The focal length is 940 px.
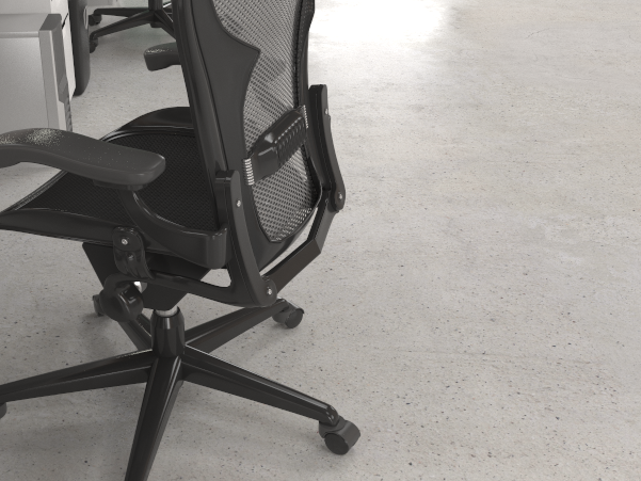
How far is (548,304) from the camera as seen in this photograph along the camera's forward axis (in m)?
2.38

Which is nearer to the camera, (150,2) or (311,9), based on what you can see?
(311,9)

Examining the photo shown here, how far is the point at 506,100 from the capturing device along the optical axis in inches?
145

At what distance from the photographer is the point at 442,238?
2670 millimetres

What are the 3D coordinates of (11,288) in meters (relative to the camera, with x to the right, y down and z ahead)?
(-0.79, 0.12, 2.36)

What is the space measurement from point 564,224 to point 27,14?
5.91 ft

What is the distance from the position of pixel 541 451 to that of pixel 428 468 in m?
0.23

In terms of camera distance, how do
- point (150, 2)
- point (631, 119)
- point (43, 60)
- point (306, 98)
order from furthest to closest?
point (150, 2), point (631, 119), point (43, 60), point (306, 98)

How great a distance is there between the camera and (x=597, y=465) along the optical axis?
6.11ft

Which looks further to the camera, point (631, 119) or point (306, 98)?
point (631, 119)

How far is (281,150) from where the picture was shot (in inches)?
62.0

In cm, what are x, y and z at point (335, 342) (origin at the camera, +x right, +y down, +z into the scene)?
(3, 24, 220)

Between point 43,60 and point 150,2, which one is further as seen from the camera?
point 150,2

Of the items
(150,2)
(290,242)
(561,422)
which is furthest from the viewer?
(150,2)

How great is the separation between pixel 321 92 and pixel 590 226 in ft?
4.14

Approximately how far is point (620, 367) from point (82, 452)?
1178mm

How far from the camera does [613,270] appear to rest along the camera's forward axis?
2538 millimetres

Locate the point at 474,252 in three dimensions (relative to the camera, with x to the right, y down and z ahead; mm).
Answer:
(415, 31, 2604)

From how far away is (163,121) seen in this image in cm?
198

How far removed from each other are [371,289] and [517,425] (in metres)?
0.58

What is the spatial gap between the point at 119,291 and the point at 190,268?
13cm

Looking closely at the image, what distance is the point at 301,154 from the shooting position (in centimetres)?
177

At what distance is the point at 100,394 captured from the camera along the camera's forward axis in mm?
1994
